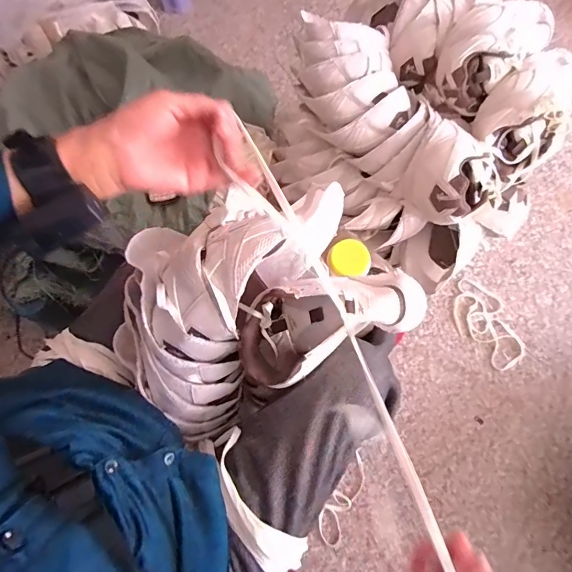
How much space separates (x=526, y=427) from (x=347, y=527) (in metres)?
0.442

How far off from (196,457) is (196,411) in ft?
0.257

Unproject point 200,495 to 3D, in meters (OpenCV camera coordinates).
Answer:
(-0.086, 0.212, 0.391)

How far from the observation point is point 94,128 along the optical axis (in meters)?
0.317

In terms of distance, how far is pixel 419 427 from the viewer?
840mm

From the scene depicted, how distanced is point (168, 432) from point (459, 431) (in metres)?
0.671

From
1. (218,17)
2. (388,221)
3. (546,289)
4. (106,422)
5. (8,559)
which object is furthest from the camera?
(218,17)

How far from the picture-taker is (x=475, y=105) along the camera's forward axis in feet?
2.020

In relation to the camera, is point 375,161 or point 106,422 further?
point 375,161

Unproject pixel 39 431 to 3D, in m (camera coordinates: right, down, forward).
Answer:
(-0.226, 0.133, 0.354)

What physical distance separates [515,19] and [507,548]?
0.935m

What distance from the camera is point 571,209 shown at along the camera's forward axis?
100.8 cm

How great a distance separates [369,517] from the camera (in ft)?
2.571

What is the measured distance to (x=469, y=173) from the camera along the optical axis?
1.812 ft

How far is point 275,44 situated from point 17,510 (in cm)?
127.8

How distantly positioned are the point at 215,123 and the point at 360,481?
74.7 centimetres

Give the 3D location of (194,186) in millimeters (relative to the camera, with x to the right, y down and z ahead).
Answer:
(-86, -93, 362)

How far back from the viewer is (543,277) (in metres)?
0.947

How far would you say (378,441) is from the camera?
82.2 cm

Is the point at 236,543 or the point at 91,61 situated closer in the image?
the point at 236,543

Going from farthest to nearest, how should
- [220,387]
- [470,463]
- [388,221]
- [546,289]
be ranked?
[546,289] > [470,463] > [388,221] > [220,387]

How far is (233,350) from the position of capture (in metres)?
0.474

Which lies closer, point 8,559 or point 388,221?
point 8,559
